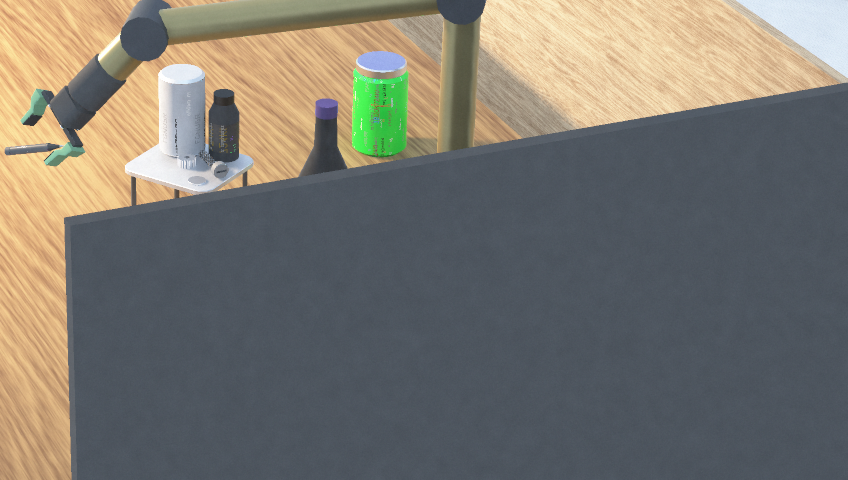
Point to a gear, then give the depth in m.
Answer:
(187,161), 3.960 m

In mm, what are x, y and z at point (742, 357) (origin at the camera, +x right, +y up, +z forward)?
(383, -141, 3359)

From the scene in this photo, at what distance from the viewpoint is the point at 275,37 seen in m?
4.650

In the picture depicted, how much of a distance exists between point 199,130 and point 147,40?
2.104 ft

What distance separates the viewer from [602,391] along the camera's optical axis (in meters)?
3.287

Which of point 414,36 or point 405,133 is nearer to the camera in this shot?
point 405,133

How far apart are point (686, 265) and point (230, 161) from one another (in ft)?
3.098

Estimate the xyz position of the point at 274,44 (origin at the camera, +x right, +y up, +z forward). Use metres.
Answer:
(-0.248, 0.324, 4.624)

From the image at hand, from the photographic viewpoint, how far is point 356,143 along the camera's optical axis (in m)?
4.255

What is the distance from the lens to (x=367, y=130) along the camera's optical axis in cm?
423.0

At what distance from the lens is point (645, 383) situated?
10.861 ft

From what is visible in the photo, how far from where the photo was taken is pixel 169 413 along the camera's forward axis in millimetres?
3032

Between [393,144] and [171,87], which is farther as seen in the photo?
[393,144]

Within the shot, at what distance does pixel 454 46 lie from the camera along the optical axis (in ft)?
10.871

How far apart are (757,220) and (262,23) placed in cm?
63.2

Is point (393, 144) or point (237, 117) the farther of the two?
point (393, 144)

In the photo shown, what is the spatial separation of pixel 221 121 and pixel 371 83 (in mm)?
322

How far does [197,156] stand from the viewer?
13.127ft

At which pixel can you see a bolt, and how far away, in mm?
(215, 165), 3930 mm
